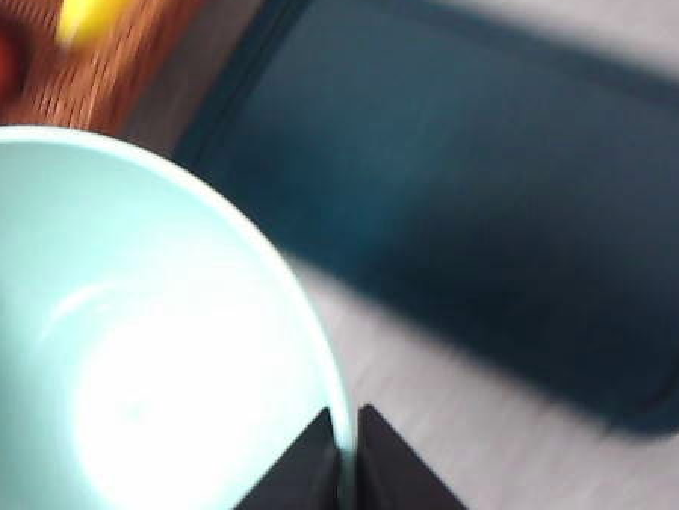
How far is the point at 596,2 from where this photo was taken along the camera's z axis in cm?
32.9

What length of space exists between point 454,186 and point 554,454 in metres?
0.125

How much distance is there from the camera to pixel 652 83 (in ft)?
1.016

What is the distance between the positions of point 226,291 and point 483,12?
0.784 ft

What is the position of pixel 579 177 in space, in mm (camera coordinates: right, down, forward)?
(107, -34, 305)

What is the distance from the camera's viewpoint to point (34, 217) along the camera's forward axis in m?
0.150

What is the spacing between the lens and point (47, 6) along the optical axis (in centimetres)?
38.7

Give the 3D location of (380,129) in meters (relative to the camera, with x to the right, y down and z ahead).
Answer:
(0.020, -0.061, 0.331)

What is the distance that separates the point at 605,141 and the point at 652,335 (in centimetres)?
8.8

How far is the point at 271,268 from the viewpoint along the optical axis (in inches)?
4.47

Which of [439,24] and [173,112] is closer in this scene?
[439,24]

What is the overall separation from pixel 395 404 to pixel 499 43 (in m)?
0.179

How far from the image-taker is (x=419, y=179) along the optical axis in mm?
321

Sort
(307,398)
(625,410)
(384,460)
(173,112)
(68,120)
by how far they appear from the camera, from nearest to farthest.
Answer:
(384,460) < (307,398) < (625,410) < (68,120) < (173,112)

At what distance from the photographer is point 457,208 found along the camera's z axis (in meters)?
0.313

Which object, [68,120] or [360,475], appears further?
[68,120]

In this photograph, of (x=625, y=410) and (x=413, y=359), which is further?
(x=413, y=359)

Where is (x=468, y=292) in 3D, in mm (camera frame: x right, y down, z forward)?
(57, 17, 301)

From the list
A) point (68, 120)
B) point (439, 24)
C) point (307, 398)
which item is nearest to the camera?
point (307, 398)

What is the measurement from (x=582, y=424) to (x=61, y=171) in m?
0.230

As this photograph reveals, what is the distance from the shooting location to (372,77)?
1.114ft

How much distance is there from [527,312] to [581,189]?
2.39 inches

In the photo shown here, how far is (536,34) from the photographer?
0.328 metres
